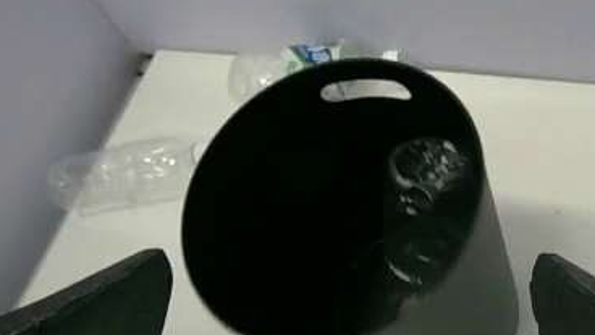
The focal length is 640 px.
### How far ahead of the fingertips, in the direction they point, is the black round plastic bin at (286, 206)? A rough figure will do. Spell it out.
Twenty-two centimetres

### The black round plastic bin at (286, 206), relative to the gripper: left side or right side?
Left

